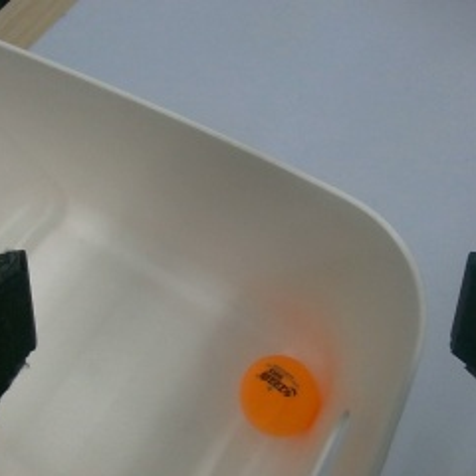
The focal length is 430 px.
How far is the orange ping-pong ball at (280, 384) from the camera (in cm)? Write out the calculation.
Actual size ≈ 4.2 cm
Edges: (280, 356), (280, 435)
Size in pixels = 435 - 356 = 79 px
Depth = focal length · actual size / size in pixels = 430 · 4.2 / 79 = 22.9 cm
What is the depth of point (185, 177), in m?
0.178
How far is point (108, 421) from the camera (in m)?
0.245
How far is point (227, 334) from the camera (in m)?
0.258
